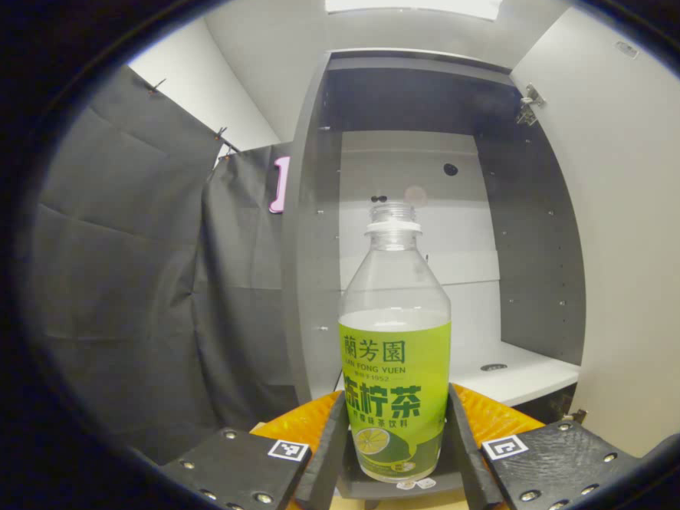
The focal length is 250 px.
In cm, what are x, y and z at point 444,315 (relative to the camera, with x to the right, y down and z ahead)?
(4.9, 3.3, 10.6)

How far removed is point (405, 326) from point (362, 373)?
0.03 m

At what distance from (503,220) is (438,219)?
14.7cm

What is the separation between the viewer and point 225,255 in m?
0.92

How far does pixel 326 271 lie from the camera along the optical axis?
1.149 feet

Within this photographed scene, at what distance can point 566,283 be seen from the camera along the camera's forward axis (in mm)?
242

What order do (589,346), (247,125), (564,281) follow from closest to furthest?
1. (589,346)
2. (564,281)
3. (247,125)

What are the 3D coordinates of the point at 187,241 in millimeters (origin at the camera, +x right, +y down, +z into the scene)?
(-648, -67, 884)

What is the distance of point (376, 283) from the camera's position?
4.46 inches

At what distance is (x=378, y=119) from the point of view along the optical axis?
51.0 cm

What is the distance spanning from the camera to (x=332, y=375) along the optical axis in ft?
0.99

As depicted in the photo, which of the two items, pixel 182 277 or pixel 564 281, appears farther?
pixel 182 277

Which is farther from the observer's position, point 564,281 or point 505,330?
point 505,330

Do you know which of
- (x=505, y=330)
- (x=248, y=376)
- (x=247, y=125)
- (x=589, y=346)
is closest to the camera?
(x=589, y=346)

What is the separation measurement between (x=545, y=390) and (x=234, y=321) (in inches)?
35.81

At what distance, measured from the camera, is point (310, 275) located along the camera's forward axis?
26.1 centimetres

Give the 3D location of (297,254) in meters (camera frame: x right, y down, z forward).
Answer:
(-0.040, -0.001, 0.222)

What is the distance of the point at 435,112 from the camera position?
0.45m

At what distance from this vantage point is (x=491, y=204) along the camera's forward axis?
0.48 meters

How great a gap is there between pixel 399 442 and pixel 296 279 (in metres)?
0.17

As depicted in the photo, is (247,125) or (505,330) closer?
(505,330)

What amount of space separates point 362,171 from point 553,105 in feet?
1.46

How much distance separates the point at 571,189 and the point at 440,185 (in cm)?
33.5
